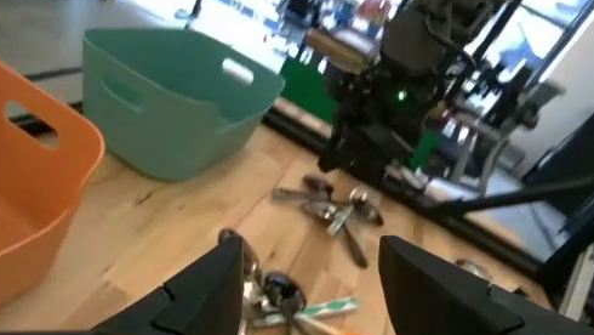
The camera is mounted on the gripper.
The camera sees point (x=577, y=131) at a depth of 168.0 in.
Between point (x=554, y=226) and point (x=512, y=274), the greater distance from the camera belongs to point (x=554, y=226).
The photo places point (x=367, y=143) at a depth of 19.4 in.
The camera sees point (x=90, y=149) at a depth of 11.0 in.
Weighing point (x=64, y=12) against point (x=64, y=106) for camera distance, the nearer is point (x=64, y=106).
